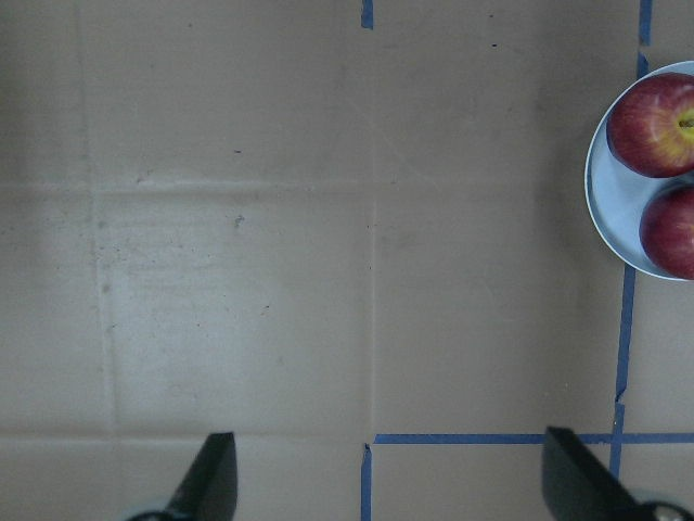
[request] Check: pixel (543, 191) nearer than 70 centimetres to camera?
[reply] yep
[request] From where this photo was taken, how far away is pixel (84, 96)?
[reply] It's roughly 43.7 centimetres from the lens.
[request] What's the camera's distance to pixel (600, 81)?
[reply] About 42.7 centimetres from the camera.
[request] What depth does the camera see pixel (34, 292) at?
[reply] 46.3 centimetres, roughly.
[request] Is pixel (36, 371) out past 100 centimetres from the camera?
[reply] nope
